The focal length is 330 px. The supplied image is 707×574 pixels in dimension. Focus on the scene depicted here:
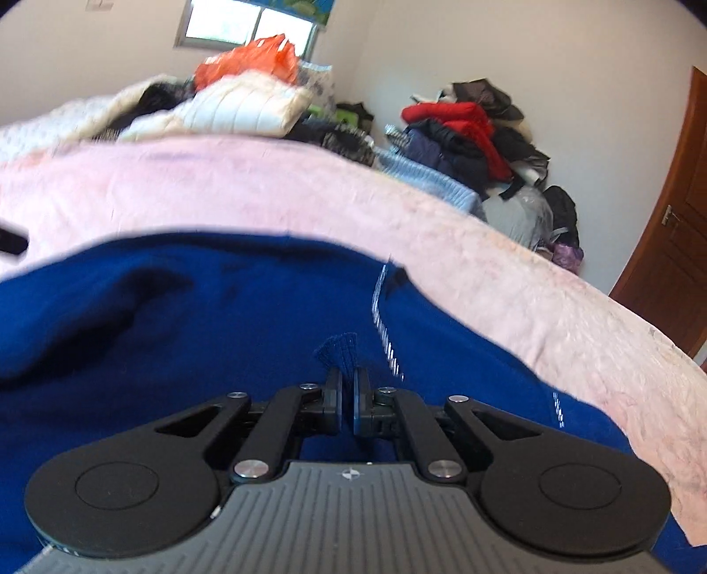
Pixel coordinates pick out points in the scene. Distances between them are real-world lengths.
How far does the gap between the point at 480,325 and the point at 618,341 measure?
310mm

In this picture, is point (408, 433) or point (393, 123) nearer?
point (408, 433)

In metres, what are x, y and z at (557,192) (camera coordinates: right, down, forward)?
(1.338, -0.667, 1.759)

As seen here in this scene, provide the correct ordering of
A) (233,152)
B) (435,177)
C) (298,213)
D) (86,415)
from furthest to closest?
1. (435,177)
2. (233,152)
3. (298,213)
4. (86,415)

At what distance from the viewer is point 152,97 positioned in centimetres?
75.8

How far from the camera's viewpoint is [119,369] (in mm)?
138

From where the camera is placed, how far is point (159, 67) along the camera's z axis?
1418 millimetres

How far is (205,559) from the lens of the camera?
0.03 meters

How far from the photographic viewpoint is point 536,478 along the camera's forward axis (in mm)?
49

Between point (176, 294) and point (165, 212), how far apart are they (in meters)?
0.22

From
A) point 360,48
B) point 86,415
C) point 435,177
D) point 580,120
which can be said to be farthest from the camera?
point 360,48

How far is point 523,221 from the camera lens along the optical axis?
63.57 inches

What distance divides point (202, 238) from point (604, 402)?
0.44 metres

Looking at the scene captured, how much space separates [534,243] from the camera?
1.68 metres

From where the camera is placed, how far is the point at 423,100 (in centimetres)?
185.7

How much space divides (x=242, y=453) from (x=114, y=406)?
0.12 metres

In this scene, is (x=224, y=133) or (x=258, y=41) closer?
(x=224, y=133)

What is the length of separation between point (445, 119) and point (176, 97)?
134.1cm

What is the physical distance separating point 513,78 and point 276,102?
195.7 centimetres

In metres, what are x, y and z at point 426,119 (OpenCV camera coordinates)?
(0.420, -0.976, 1.617)

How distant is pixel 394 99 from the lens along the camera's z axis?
7.805ft

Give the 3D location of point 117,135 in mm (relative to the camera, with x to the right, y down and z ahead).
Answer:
(-675, -461, 692)

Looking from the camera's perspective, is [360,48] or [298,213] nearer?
[298,213]
